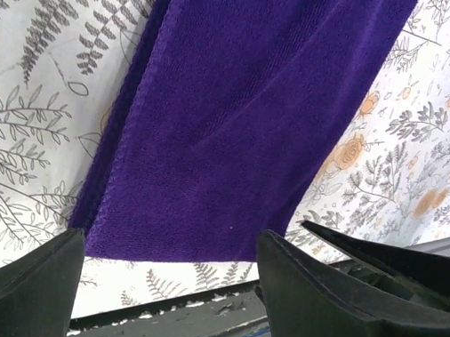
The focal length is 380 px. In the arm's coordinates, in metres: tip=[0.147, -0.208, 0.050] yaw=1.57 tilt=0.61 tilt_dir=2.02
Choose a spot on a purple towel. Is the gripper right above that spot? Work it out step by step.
Purple towel: pixel (267, 43)
Where the gripper would land: (126, 190)
Gap right in the image ~ 0.079 m
Gap up in the image ~ 0.054 m
Image right, in the arm's axes = (cos(yaw), sin(yaw)) = (cos(1.57), sin(1.57)) = (0.001, 1.000)
Image up, in the arm's axes = (-sin(yaw), cos(yaw)) = (-1.000, 0.001)
Move = gap right * image right + gap up * image up = 0.079 * (0.001, 1.000) + 0.054 * (-1.000, 0.001) = (-0.054, 0.079) m
New position = tip + move = (0.147, -0.208) + (-0.054, 0.079) = (0.093, -0.129) m
Distance to move = sqrt((-0.054)**2 + 0.079**2) = 0.096 m
Lined up (within 0.02 m)? 0.096 >= 0.02, so no
